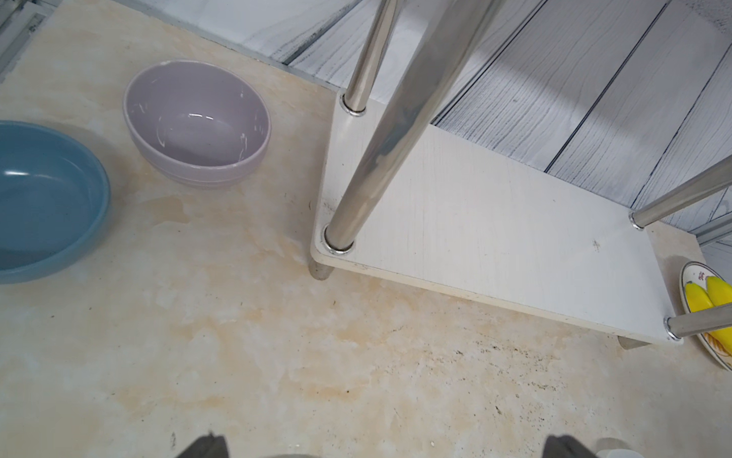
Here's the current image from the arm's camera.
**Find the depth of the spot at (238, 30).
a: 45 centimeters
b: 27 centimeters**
a

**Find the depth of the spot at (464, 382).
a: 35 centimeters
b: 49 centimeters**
a

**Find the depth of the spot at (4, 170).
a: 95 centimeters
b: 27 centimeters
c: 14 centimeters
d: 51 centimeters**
b

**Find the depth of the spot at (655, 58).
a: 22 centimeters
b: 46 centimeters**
b

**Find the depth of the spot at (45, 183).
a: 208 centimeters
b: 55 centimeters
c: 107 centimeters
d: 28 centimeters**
d

